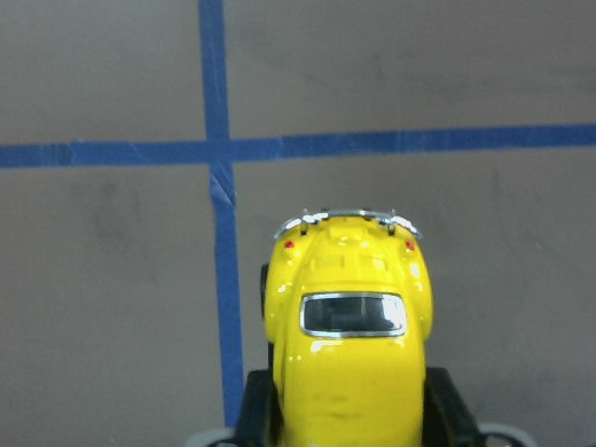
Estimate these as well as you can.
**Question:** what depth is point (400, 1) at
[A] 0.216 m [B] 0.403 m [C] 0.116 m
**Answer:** [A] 0.216 m

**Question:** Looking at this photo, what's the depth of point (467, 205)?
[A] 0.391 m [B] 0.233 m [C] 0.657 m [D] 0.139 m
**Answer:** [B] 0.233 m

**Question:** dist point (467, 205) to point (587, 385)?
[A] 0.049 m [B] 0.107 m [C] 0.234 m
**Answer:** [B] 0.107 m

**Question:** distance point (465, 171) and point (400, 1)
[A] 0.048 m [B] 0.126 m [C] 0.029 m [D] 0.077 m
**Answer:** [D] 0.077 m

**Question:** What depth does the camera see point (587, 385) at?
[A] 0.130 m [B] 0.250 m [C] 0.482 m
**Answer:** [B] 0.250 m

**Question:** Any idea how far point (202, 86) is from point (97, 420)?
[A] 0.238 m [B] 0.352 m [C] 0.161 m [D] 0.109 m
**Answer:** [C] 0.161 m

